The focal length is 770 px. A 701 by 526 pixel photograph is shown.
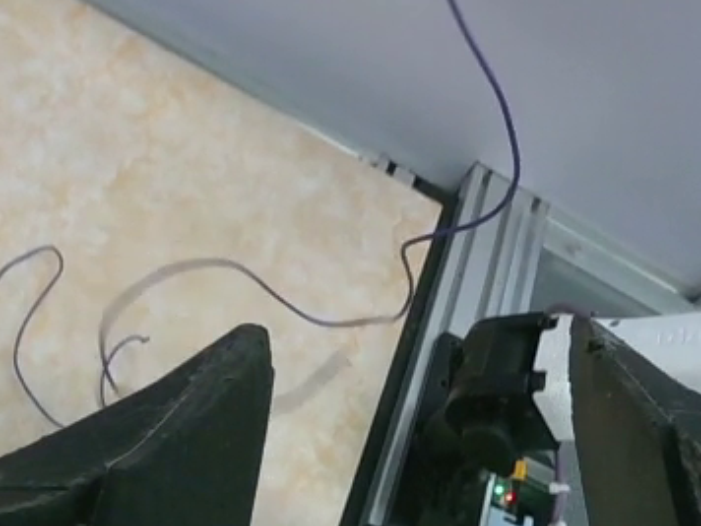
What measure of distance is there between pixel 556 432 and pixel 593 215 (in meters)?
0.38

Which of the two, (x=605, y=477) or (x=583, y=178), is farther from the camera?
(x=583, y=178)

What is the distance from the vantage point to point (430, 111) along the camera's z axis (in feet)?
2.48

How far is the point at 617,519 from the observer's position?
0.360 feet

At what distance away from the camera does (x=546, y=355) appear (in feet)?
1.54

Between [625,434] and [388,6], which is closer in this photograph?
[625,434]

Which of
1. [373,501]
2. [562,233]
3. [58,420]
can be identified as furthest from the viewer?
[562,233]

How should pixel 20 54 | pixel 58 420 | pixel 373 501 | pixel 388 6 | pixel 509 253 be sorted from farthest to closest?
pixel 509 253
pixel 388 6
pixel 20 54
pixel 373 501
pixel 58 420

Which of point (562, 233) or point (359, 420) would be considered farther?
point (562, 233)

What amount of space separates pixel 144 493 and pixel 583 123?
68.4 centimetres

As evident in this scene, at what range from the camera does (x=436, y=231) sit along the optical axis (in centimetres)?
72.6

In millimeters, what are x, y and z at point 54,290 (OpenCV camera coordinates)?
(-202, 19, 545)

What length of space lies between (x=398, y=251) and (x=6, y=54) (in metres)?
0.36

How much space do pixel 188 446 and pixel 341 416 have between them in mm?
490

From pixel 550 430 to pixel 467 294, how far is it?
0.765ft

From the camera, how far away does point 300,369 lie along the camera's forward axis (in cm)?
58.8

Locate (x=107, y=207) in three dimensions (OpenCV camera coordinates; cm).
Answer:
(-18.2, -4.2, 59.5)

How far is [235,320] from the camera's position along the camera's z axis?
1.932ft

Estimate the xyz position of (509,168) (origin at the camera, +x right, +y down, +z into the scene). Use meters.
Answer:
(0.164, -0.097, 0.779)

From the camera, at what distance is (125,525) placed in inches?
3.20

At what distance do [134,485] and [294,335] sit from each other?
0.52m

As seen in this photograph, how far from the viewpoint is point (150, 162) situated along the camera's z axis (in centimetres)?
63.2

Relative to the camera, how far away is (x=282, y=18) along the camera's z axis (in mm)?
727
